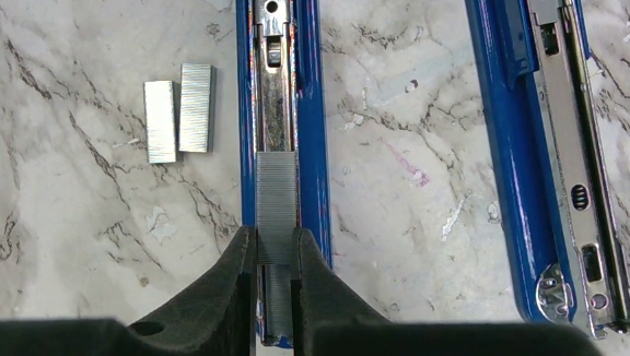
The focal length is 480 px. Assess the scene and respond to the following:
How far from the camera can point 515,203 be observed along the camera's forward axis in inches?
7.31

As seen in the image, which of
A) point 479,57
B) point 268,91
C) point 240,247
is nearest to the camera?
point 240,247

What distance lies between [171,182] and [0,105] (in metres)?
0.08

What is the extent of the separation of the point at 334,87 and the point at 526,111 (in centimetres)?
7.4

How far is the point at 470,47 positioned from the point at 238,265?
0.14 metres

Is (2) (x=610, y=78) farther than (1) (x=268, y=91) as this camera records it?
Yes

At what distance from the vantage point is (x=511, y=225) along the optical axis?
19.0cm

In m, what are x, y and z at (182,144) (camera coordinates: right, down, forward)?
(-0.054, -0.013, 0.190)

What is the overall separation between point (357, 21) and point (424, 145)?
0.187 ft

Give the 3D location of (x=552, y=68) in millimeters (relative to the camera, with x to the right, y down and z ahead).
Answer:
(81, -38, 165)

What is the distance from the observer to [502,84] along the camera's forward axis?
0.18 meters

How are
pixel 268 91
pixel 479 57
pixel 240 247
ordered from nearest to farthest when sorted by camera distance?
1. pixel 240 247
2. pixel 268 91
3. pixel 479 57

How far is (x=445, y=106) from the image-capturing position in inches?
7.56

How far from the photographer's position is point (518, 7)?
163 mm

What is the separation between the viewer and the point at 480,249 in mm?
196

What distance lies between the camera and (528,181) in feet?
0.60

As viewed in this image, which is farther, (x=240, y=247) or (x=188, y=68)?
(x=188, y=68)

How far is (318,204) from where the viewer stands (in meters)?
0.19

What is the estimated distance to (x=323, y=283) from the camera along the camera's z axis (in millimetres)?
97

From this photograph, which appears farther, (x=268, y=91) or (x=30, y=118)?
(x=30, y=118)

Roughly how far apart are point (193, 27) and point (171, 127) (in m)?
0.04

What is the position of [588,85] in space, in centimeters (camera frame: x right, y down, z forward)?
(9.2, -3.1, 16.2)

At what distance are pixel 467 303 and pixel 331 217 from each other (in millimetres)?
66
